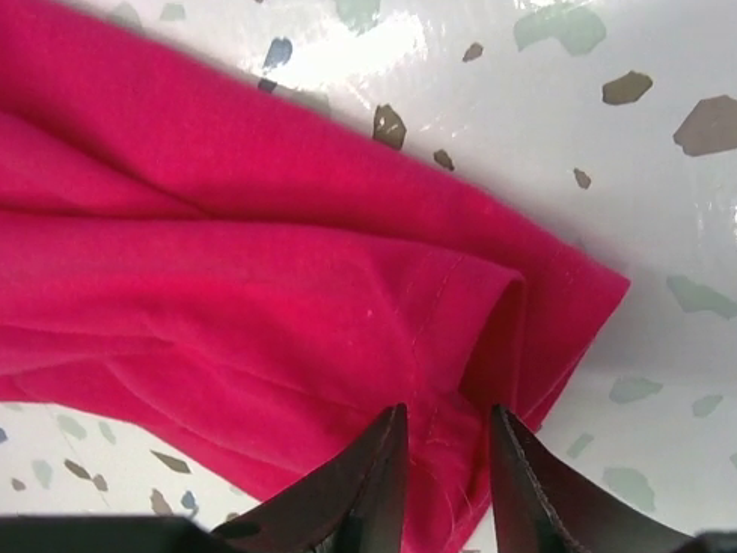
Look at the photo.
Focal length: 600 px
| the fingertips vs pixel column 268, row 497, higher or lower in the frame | higher |
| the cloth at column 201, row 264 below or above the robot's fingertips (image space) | above |
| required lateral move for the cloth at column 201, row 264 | left |
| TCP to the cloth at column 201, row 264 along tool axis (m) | 0.037 |
